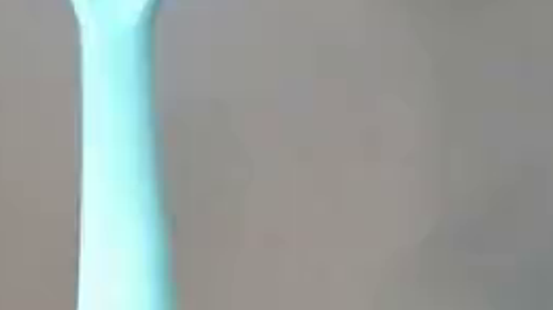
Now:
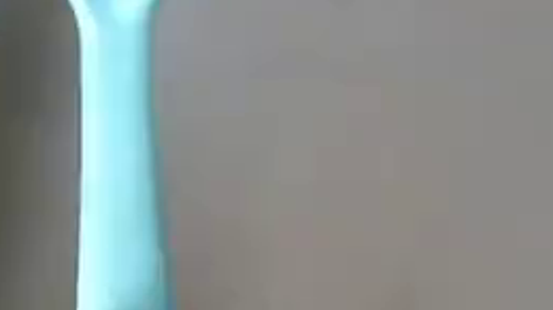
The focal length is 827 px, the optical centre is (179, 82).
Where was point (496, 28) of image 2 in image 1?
out of view
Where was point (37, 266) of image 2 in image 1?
out of view
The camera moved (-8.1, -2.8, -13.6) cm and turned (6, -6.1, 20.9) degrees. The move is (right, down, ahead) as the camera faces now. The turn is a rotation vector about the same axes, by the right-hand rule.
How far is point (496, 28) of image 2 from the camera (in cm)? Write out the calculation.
In image 1: out of view, so can't triangulate
Estimated depth: about 36.5 cm
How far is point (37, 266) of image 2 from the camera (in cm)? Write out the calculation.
In image 1: out of view, so can't triangulate
Estimated depth: about 47.4 cm
